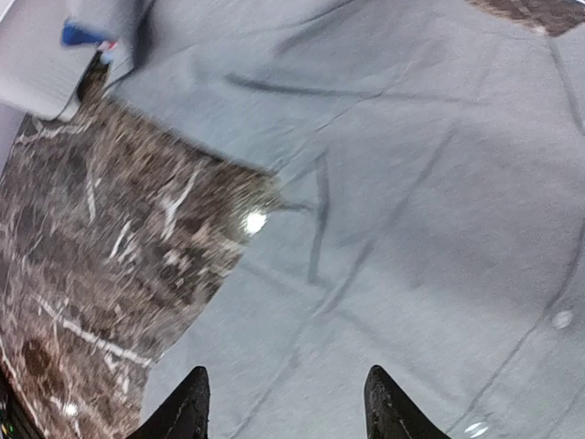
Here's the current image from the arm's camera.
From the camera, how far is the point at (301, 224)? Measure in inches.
About 8.7 inches from the camera.
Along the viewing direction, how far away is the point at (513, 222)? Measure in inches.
The depth is 6.9 inches.
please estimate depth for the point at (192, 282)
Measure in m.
Roughly 0.241 meters from the viewpoint.
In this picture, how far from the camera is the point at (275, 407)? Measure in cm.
Around 20.1 centimeters.
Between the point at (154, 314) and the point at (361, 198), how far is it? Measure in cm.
Just about 19.1 centimeters.
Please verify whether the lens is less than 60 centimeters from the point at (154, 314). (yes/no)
Yes
